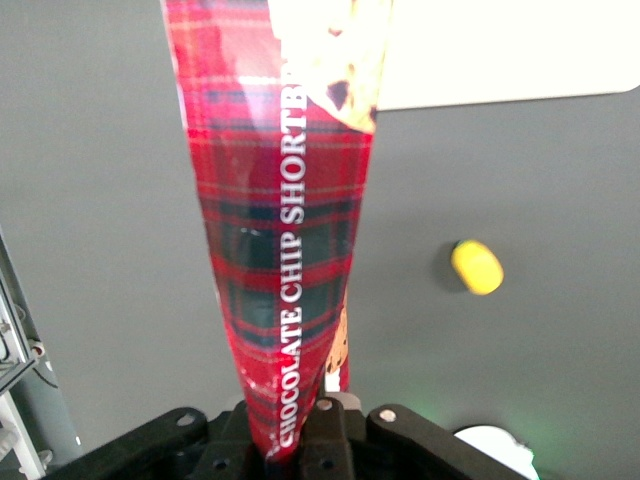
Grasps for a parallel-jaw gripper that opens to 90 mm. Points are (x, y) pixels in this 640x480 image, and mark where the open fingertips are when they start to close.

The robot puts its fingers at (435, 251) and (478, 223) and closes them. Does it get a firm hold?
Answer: No

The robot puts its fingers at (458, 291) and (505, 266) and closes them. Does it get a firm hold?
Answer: Yes

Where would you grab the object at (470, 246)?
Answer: [[453, 277], [495, 250]]

